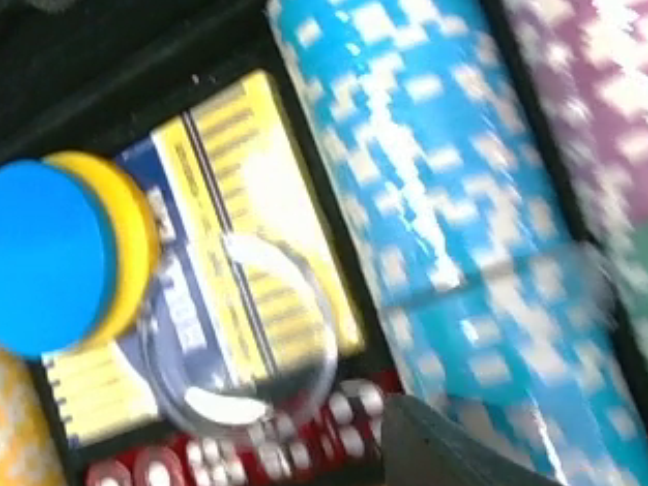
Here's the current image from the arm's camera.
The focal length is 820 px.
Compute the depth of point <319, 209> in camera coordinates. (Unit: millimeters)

I'd say 182 millimeters.

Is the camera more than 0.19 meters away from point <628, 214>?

no

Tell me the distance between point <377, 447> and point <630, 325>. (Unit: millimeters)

Looks like 58 millimeters.

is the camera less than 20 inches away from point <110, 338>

yes

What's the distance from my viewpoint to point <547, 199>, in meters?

That's 0.156 meters.

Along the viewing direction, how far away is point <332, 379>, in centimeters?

18.1 centimeters, roughly.

